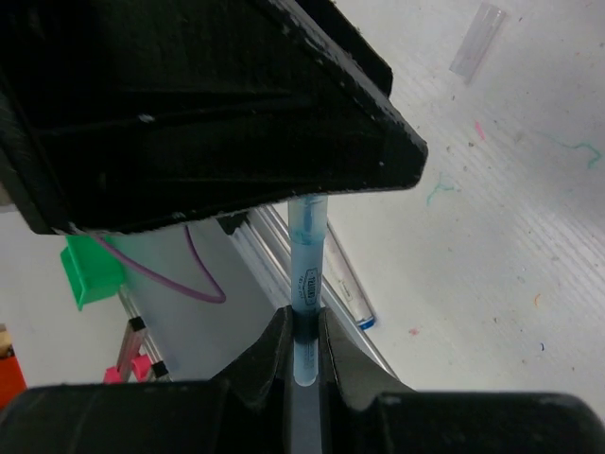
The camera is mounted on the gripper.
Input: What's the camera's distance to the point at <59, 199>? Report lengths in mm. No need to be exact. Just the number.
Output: 69
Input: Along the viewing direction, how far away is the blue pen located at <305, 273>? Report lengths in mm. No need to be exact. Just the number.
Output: 122
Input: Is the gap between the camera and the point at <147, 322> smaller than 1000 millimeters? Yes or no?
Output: Yes.
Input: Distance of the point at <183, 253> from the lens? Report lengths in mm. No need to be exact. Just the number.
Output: 566
